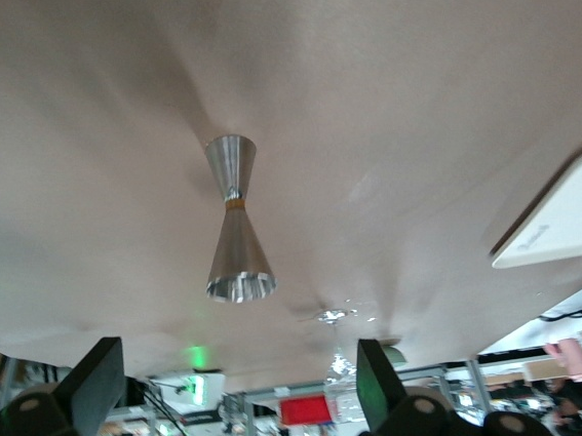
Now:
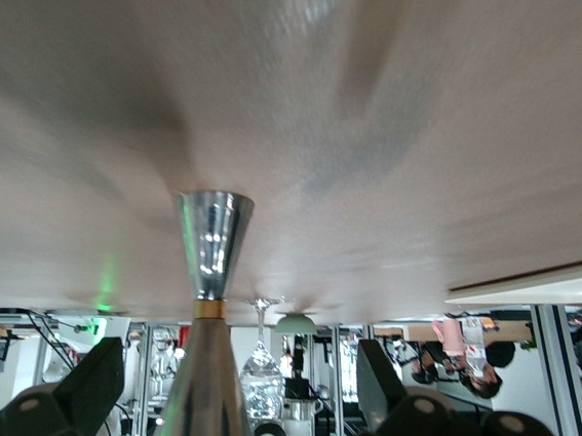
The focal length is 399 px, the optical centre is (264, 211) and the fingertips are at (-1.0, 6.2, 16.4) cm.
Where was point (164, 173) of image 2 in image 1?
[193, 126]
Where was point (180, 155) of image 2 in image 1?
[197, 106]
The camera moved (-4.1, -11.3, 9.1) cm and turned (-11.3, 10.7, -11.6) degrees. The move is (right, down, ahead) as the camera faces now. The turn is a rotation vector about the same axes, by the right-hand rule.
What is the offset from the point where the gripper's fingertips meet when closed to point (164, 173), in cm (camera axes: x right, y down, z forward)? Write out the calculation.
In image 1: (193, 126)
Lens distortion: small
Corrected for the turn = (193, 126) rotated by (11.3, -10.7, 11.6) degrees = (135, 10)
Shift in y = 10 − 173 = -163 px
Pixels from centre = 10 − 211 = -201 px
Depth = (focal length × move down − pixels from centre × move ahead) / shift = (399 × (-11.3) − (-201) × 9.1) / (-163) = (-4508.7 − (-1829.1)) / (-163) = -2679.6 / (-163) = 16.4 cm
Right of the camera = (x − centre x) × depth / focal length = (164 − 264) × 16.4 / 399 = -4.1 cm
Down from the camera = (y − centre y) × depth / focal length = (173 − 211) × 16.4 / 399 = -1.6 cm
Offset = (right, down, depth) − fingertips = (-4.1, -1.6, 16.4) − (-1.0, 6.2, 16.4) = (-3.1, -7.8, 0.0) cm
Between the fingers? no
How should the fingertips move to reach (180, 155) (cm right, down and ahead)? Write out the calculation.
In image 1: (197, 106)
Lens distortion: small
Corrected for the turn = (197, 106) rotated by (11.3, -10.7, 11.6) degrees = (143, -13)
Shift in y = -13 − 155 = -168 px
Pixels from centre = -13 − 211 = -224 px
Depth = (focal length × move down − pixels from centre × move ahead) / shift = (399 × (-11.3) − (-224) × 9.1) / (-168) = (-4508.7 − (-2038.4)) / (-168) = -2470.3 / (-168) = 14.7 cm
Right of the camera = (x − centre x) × depth / focal length = (180 − 264) × 14.7 / 399 = -3.1 cm
Down from the camera = (y − centre y) × depth / focal length = (155 − 211) × 14.7 / 399 = -2.1 cm
Offset = (right, down, depth) − fingertips = (-3.1, -2.1, 14.7) − (-1.0, 6.2, 16.4) = (-2.1, -8.3, -1.7) cm
Between the fingers? no
